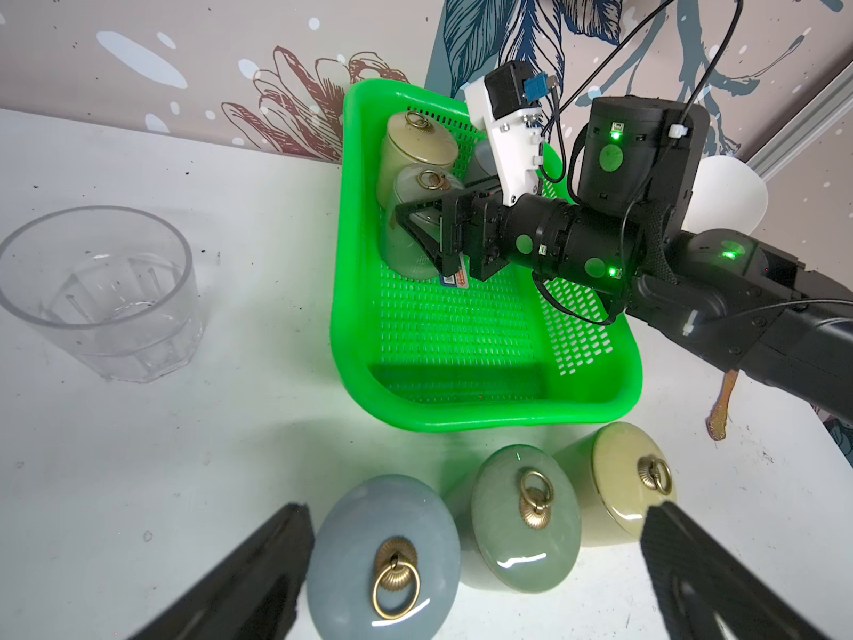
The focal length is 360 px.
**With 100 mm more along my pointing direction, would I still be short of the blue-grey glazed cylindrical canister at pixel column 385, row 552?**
no

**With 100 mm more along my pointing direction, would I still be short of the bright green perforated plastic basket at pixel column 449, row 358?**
yes

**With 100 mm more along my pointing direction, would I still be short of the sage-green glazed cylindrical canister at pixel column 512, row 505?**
no

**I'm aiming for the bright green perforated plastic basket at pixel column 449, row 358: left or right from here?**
left

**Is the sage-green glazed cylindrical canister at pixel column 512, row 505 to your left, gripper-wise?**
no

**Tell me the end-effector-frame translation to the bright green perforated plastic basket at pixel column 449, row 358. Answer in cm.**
left by 3.1 cm, down by 11.3 cm, forward by 24.1 cm

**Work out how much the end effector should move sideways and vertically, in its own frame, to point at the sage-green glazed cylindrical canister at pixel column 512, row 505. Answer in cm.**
right by 2.0 cm, down by 11.0 cm

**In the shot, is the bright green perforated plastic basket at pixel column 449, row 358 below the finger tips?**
no

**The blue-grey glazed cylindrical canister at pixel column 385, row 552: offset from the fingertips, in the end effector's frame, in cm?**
left by 4.8 cm, down by 9.4 cm, forward by 4.8 cm

